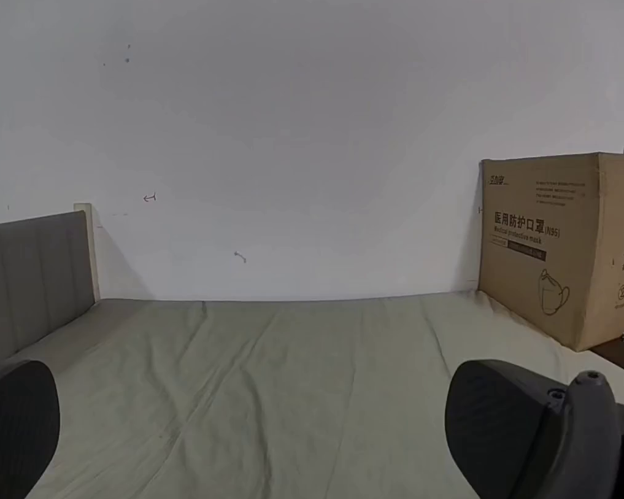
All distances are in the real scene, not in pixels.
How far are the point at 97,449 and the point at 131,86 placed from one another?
1.191 meters

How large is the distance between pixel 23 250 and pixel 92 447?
628 mm

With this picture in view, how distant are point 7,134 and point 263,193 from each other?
1169 millimetres

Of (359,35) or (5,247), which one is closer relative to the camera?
(5,247)

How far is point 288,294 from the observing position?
4.175 feet

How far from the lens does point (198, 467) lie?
0.463 meters

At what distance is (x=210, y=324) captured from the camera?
1032mm

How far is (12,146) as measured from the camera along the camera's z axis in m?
1.058

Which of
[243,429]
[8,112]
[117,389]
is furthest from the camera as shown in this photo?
[8,112]

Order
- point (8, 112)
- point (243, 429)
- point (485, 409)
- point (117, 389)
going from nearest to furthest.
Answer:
point (485, 409) → point (243, 429) → point (117, 389) → point (8, 112)

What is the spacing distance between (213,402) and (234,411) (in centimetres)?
5.2

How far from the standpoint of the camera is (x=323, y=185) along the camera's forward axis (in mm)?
1211

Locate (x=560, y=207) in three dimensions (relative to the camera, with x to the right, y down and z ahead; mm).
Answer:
(698, -88, 825)

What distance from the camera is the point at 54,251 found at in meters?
0.901

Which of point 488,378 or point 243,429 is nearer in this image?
point 488,378

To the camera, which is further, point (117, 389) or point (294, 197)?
point (294, 197)

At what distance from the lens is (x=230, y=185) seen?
118.6 cm

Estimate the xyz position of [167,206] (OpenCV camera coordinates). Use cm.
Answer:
(-52.3, -15.0, 118.1)

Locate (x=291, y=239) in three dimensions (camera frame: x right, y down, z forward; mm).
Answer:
(-71, -37, 1237)

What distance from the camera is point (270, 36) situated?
3.588 feet

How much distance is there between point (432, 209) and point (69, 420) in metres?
1.259

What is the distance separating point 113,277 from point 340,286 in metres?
0.876

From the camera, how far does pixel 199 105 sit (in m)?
1.122
